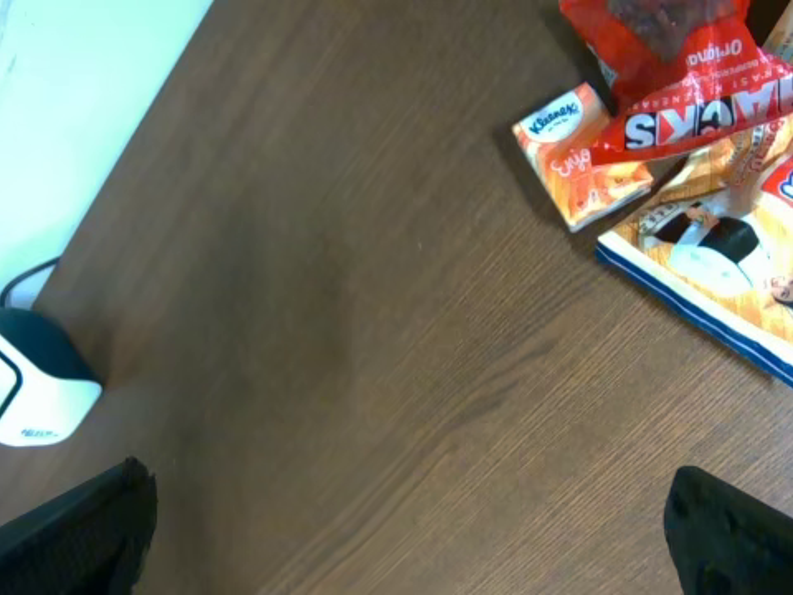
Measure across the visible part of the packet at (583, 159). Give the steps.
Real span ≈ 7.4 cm
Edges: (550, 104), (614, 208)
Span in the image = √((614 - 550)² + (208 - 104)²) = 122 px
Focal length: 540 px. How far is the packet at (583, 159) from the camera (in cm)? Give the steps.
Depth = focal length · real span / span in the image = 540 · 7.4 / 122 = 32.8 cm
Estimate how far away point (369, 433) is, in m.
0.40
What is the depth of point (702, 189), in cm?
29.5
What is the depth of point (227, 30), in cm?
47.5
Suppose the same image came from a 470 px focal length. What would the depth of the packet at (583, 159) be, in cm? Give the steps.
Depth = focal length · real span / span in the image = 470 · 7.4 / 122 = 28.5 cm
